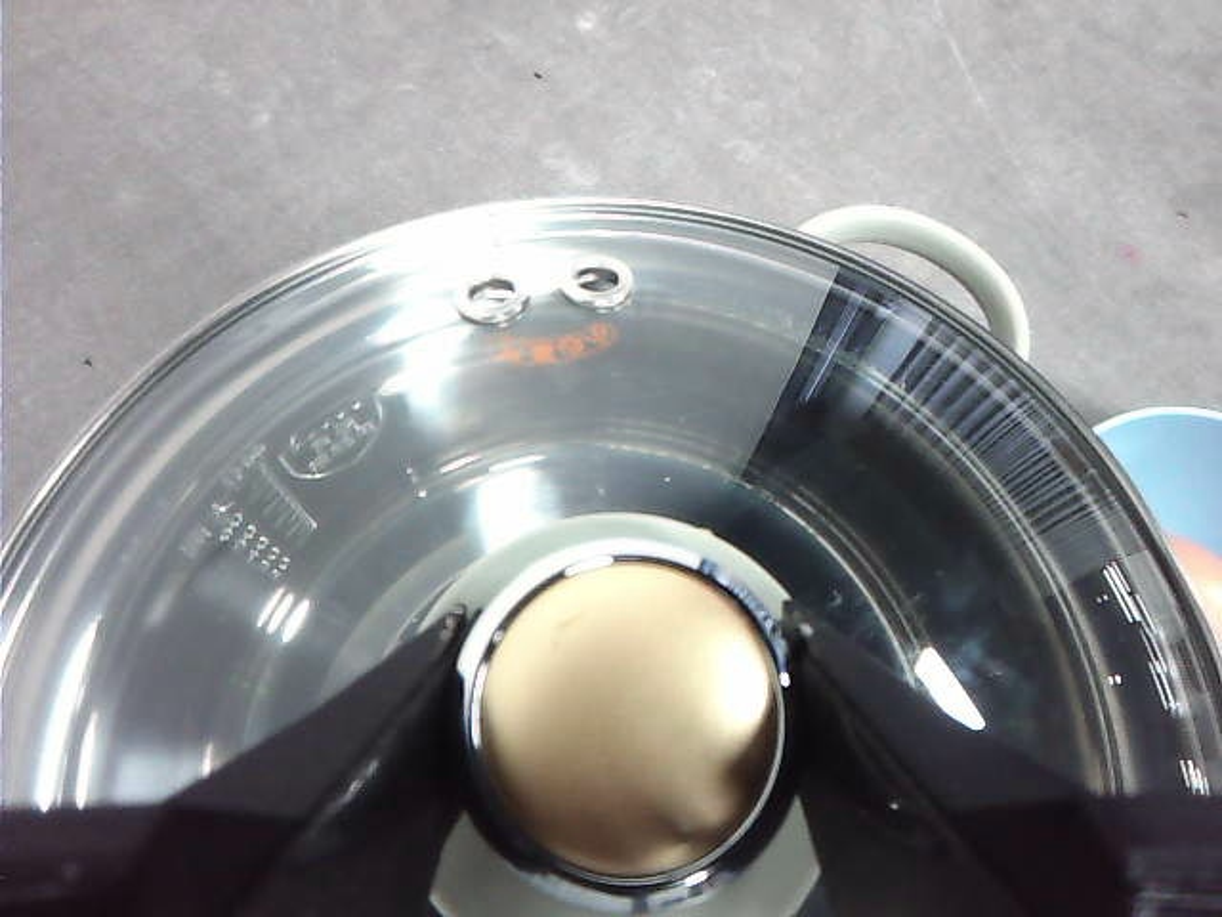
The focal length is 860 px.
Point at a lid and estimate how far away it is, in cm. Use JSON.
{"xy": [482, 377], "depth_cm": 20.6}
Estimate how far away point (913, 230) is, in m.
0.235
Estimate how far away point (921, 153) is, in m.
0.395
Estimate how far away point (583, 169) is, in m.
0.384
